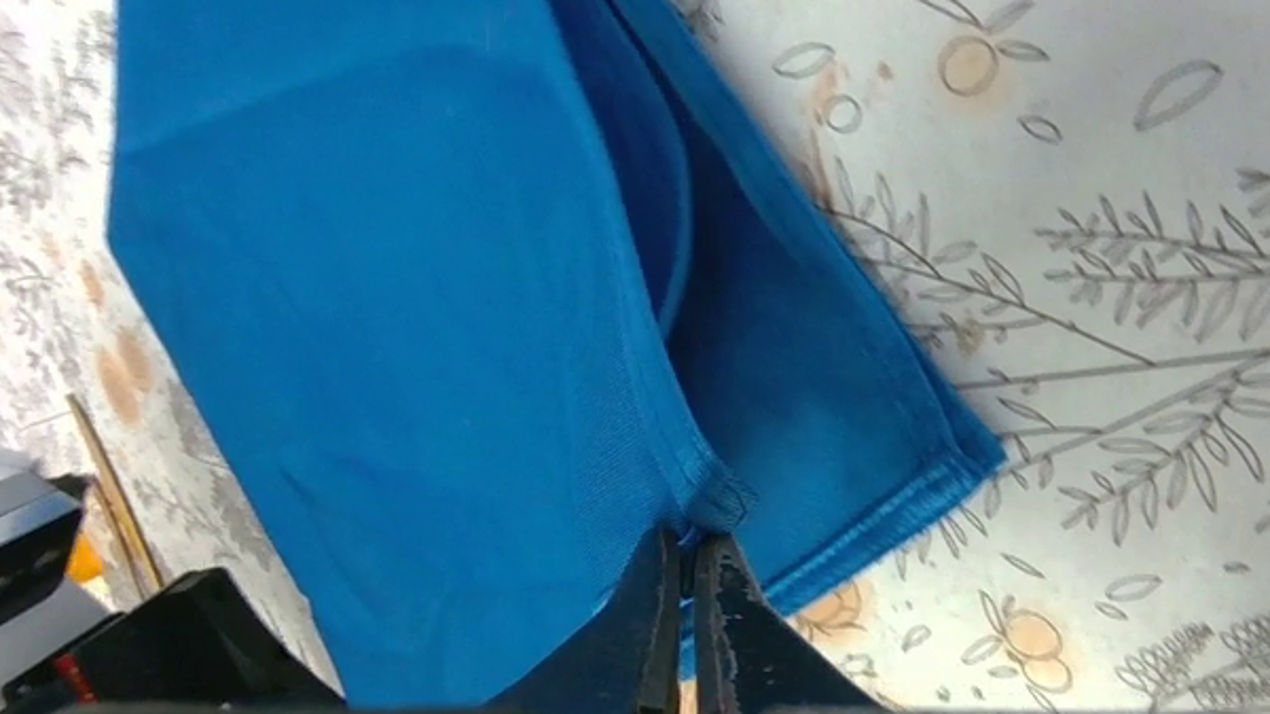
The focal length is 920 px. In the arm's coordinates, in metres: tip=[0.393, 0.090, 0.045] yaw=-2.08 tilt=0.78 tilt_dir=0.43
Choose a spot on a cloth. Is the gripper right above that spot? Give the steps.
Cloth: pixel (451, 181)
Where the gripper would land: (825, 454)
Offset right in the image: about -0.106 m
Offset up in the image: about 0.040 m
Image right, in the arm's axes = (cos(yaw), sin(yaw)) = (cos(-2.08), sin(-2.08)) = (-0.487, -0.873)
Image up, in the arm's axes = (-sin(yaw), cos(yaw)) = (0.873, -0.487)
Move = offset right * image right + offset up * image up = -0.106 * (-0.487, -0.873) + 0.040 * (0.873, -0.487) = (0.087, 0.073) m
New position = tip + move = (0.393, 0.090) + (0.087, 0.073) = (0.480, 0.163) m
Length of the move = sqrt(0.087^2 + 0.073^2) = 0.114 m
Lined up (within 0.02 m)? 0.114 >= 0.02, so no
